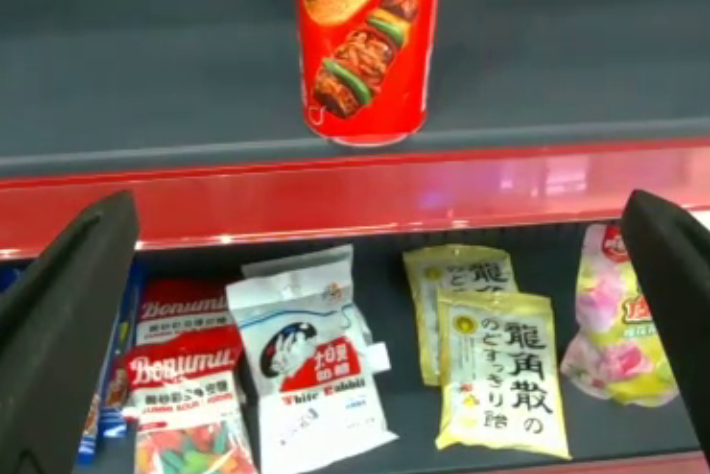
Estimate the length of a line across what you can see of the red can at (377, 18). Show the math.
True size ≈ 5.9 cm
Edge pixels: (300, 18), (434, 18)
Size in pixels = 434 - 300 = 134 px
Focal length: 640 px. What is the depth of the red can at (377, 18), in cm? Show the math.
Depth = focal length * true size / size in pixels = 640 * 5.9 / 134 = 28.2 cm
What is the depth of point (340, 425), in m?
0.64
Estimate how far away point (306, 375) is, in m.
0.66
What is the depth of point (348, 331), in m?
0.69
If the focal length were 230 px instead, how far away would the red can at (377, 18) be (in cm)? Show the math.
Depth = focal length * true size / size in pixels = 230 * 5.9 / 134 = 10.1 cm
